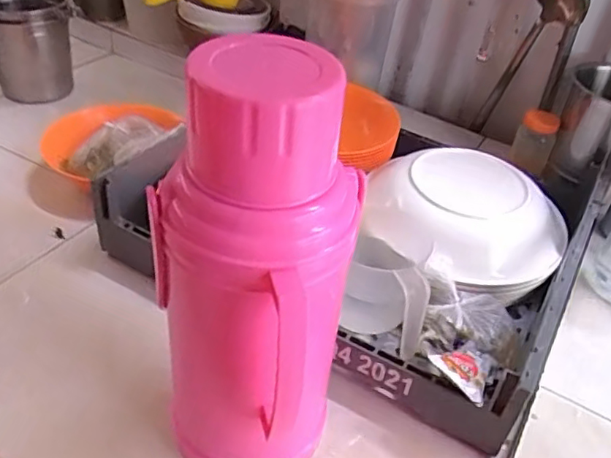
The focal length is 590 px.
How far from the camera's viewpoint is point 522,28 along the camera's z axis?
954 millimetres

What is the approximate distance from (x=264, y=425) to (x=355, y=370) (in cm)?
18.8

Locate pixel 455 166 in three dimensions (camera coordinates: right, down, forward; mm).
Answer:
(208, -86, 805)

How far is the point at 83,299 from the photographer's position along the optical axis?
727 millimetres

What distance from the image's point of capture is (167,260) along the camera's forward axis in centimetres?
43.5

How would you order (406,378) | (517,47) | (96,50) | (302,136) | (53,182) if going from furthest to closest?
(96,50) > (517,47) > (53,182) > (406,378) > (302,136)

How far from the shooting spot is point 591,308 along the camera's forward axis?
756 mm

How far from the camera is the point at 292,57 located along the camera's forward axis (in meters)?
0.395

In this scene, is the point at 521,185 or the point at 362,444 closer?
the point at 362,444

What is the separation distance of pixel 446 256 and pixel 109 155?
0.480 metres

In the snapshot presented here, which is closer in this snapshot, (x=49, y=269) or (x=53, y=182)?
(x=49, y=269)

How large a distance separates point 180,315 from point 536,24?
762 millimetres

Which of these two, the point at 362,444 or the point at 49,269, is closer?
the point at 362,444

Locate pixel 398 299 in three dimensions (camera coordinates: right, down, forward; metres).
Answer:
(0.104, 0.079, 0.647)

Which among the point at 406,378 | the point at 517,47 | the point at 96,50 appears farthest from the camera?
the point at 96,50

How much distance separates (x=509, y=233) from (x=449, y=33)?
448mm

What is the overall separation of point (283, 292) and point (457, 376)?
25.9cm

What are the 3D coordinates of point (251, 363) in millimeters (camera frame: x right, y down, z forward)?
(-41, 103, 450)

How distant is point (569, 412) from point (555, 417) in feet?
0.069

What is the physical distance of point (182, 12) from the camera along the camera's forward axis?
1065 millimetres

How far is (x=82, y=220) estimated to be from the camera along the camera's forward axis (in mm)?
811

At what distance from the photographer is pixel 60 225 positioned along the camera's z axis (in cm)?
81.5

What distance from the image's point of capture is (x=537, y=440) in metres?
0.594
